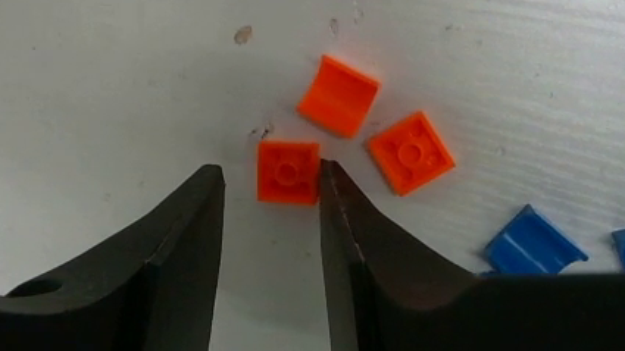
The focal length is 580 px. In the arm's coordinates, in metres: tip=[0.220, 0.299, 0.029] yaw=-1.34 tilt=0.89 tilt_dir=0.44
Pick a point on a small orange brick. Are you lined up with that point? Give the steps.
Small orange brick: pixel (288, 172)
Spot straight below the gripper: (275, 173)
Offset right in the image ~ 0.003 m
Offset up in the image ~ 0.000 m
Image right, in the arm's axes = (cos(yaw), sin(yaw)) = (cos(-1.34), sin(-1.34)) = (0.229, -0.973)
Image up, in the arm's axes = (-sin(yaw), cos(yaw)) = (0.973, 0.229)
Move = offset right * image right + offset up * image up = 0.003 * (0.229, -0.973) + 0.000 * (0.973, 0.229) = (0.001, -0.003) m
New position = tip + move = (0.220, 0.299) + (0.001, -0.003) = (0.221, 0.296) m
Length of the move = sqrt(0.001**2 + (-0.003)**2) = 0.003 m
Lined up (within 0.02 m)? 0.003 < 0.02, so yes
